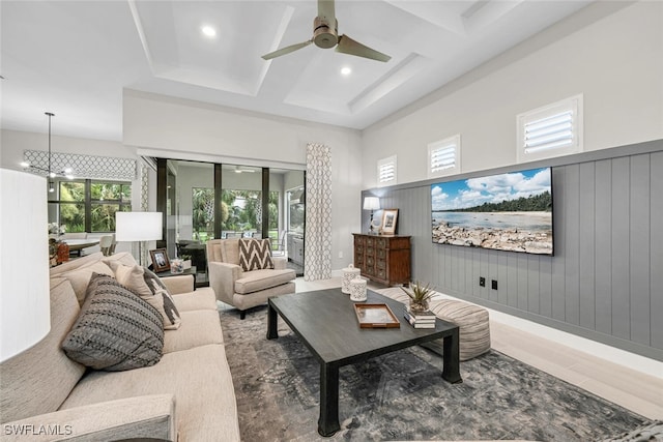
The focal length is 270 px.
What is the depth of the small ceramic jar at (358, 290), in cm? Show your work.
Opposite edges: (358, 275), (358, 302)
True size ≈ 23.5 cm
Apparent size = 302 - 275 = 27 px
Distance from the camera = focal length × true size / apparent size = 270 × 23.5 / 27 = 235.0 cm
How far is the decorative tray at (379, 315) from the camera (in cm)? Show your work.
Opposite edges: (356, 316), (395, 316)
True size ≈ 29.3 cm
Apparent size = 395 - 356 = 39 px
Distance from the camera = focal length × true size / apparent size = 270 × 29.3 / 39 = 202.8 cm
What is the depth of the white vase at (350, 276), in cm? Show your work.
Opposite edges: (357, 268), (343, 293)
True size ≈ 28.1 cm
Apparent size = √((357 - 343)² + (293 - 268)²) = 29 px
Distance from the camera = focal length × true size / apparent size = 270 × 28.1 / 29 = 261.6 cm
